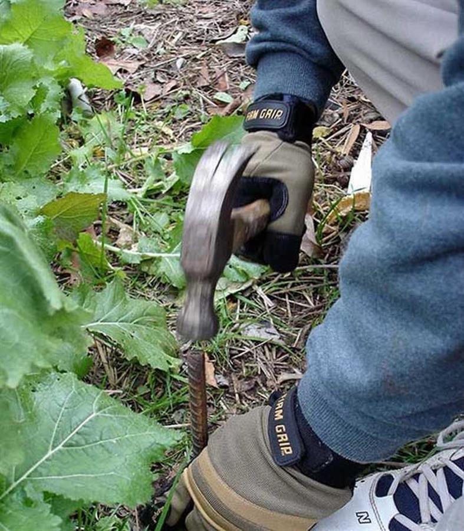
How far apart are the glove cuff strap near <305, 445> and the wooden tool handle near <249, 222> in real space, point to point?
20.7 centimetres

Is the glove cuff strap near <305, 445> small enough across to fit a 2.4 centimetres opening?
No

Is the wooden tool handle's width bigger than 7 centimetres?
No

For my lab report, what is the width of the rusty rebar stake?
1.4 centimetres

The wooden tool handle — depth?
110.9 centimetres

